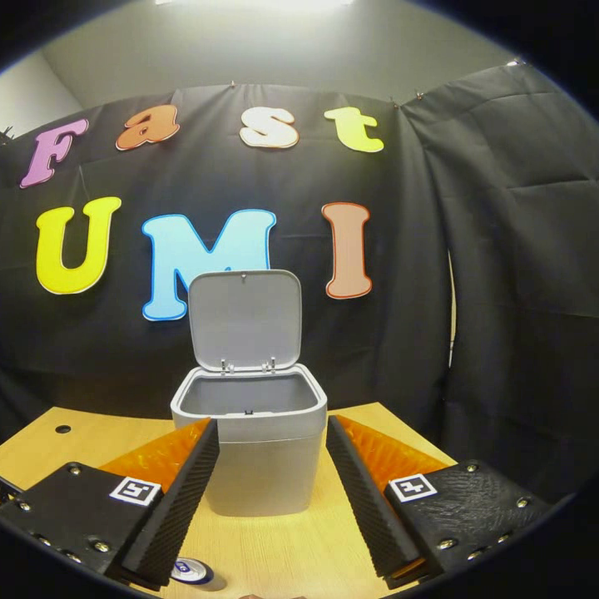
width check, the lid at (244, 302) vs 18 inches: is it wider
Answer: No
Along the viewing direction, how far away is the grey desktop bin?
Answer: Around 17.6 inches
